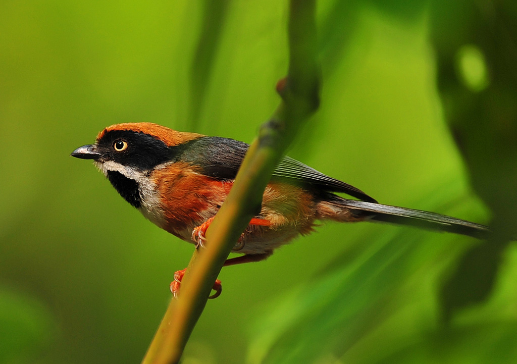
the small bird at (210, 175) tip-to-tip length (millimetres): 102
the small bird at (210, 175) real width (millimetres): 38
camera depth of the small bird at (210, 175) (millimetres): 202
